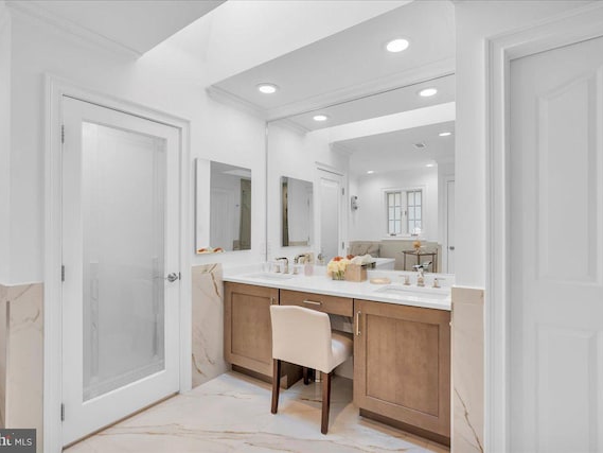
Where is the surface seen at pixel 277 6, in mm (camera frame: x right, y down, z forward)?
(-159, -1438, 2151)

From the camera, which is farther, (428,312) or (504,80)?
(428,312)

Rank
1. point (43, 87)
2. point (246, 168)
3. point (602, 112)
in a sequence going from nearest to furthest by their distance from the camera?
1. point (602, 112)
2. point (43, 87)
3. point (246, 168)

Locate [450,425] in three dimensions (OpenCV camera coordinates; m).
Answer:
(0.78, 1.03, 1.70)

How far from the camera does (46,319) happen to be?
69.4 inches

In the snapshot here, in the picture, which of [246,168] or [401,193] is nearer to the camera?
[401,193]

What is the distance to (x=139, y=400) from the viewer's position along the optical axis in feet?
7.17

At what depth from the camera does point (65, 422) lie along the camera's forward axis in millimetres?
1835

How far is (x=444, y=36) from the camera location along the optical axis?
188 centimetres

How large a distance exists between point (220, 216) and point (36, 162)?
1.27m

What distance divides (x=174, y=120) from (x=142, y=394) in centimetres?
192

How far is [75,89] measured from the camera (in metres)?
1.87

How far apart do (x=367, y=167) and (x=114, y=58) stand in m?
1.90

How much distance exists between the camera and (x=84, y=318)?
1.95 metres

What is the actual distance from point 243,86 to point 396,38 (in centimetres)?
124

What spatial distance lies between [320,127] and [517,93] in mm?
1669

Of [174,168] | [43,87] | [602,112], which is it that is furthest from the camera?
[174,168]

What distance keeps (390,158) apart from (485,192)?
110cm

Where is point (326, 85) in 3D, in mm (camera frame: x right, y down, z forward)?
(200, -1103, 2566)

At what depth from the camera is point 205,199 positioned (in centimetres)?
261

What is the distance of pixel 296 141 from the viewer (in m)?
3.12

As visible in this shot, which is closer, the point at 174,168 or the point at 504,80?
the point at 504,80

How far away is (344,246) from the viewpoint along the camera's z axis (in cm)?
280
